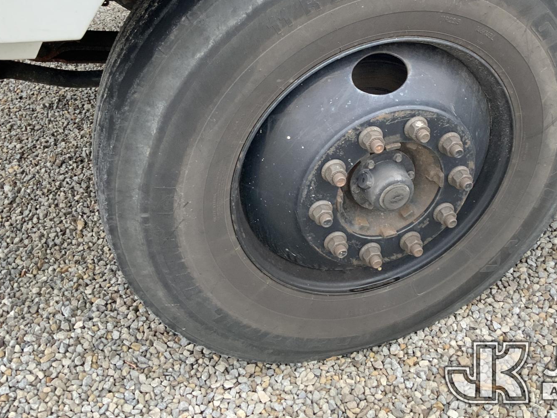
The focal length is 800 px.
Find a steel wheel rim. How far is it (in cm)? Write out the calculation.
Pixel: (434, 245)
Endpoints: (265, 273), (507, 99)
Span in the image = sqrt((507 - 265)^2 + (273 - 99)^2) = 298 px
True span ≈ 63.6 cm
Depth = focal length * true span / span in the image = 800 * 63.6 / 298 = 170.7 cm
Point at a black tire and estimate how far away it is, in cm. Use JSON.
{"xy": [281, 38], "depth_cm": 139.6}
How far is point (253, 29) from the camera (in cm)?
136.9
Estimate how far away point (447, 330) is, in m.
1.91
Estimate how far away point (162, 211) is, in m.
1.46
